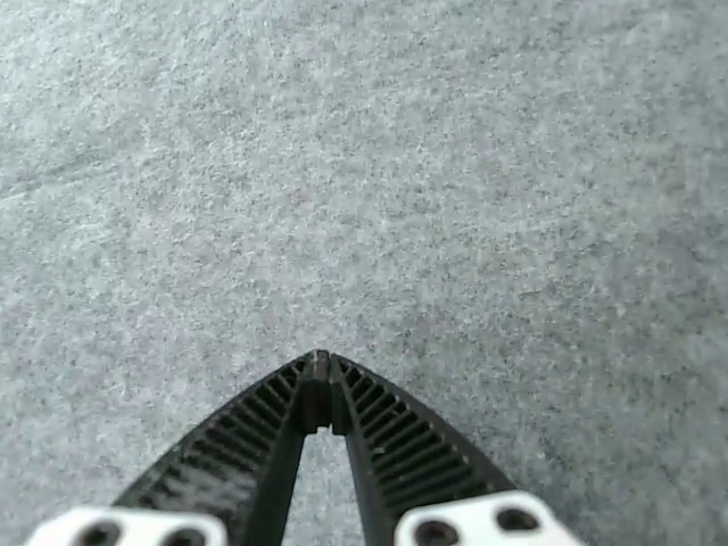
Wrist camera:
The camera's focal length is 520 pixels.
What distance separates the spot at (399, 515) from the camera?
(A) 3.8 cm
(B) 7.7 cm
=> (B) 7.7 cm
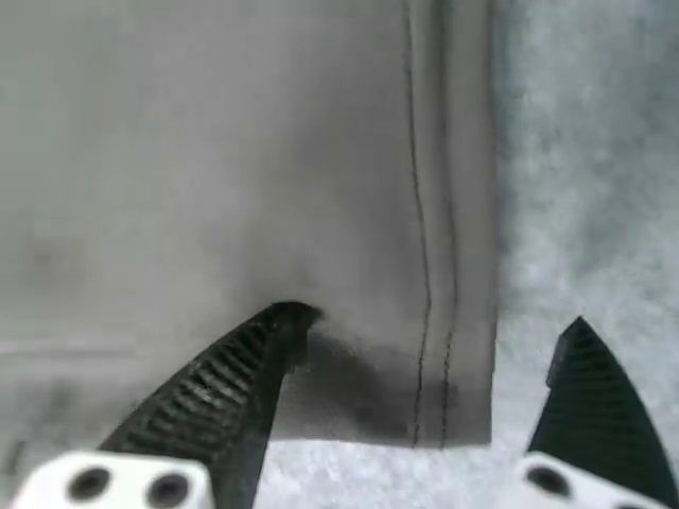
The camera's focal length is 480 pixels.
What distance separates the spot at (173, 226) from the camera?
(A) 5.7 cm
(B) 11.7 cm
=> (B) 11.7 cm
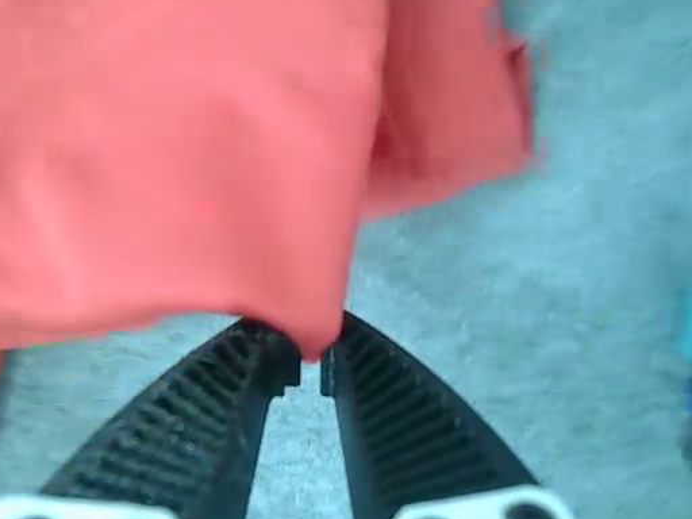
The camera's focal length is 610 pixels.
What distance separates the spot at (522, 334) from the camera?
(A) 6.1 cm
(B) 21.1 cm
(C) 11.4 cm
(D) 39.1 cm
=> (B) 21.1 cm
